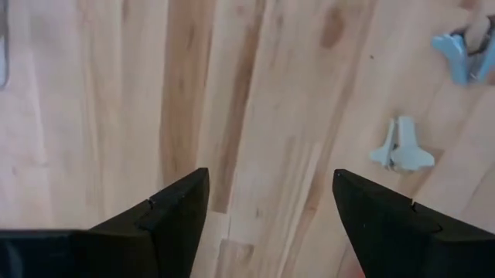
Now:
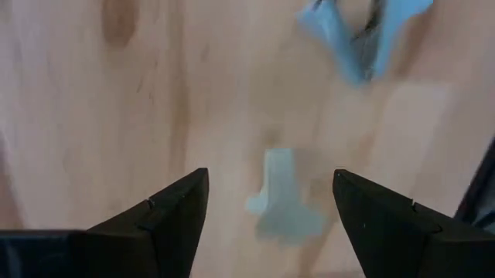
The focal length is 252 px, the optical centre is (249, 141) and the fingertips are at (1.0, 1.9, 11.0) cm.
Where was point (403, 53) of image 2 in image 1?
out of view
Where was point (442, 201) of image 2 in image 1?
out of view
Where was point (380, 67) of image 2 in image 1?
[480, 77]
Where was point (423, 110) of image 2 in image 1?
out of view
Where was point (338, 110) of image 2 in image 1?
[444, 101]
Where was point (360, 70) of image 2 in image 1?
[466, 77]
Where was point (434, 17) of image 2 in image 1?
out of view
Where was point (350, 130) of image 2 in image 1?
[450, 114]
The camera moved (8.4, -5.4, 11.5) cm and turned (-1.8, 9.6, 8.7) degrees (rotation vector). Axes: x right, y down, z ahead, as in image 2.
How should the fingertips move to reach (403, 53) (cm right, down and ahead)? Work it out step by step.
Same point in image 1: out of view, so can't triangulate
Depth by eye ≈ 14.2 cm
Right of the camera = (x − centre x) × depth ÷ focal length = (403 − 249) × 14.2 ÷ 252 = 8.7 cm
Down from the camera = (y − centre y) × depth ÷ focal length = (53 − 141) × 14.2 ÷ 252 = -5.0 cm
From the fingertips = (right, down, depth) − fingertips = (8.7, -5.0, 14.2) − (1.0, 1.9, 11.0) = (7.7, -6.9, 3.2) cm
Between the fingers? no
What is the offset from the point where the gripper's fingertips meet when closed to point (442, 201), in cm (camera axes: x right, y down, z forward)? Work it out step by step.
Same point in image 1: out of view, so can't triangulate
Depth by eye ≈ 19.4 cm
Right of the camera ≈ 15.1 cm
Down from the camera ≈ 4.7 cm
From the fingertips = (right, down, depth) − fingertips = (15.1, 4.7, 19.4) − (1.0, 1.9, 11.0) = (14.1, 2.8, 8.4) cm
Between the fingers? no
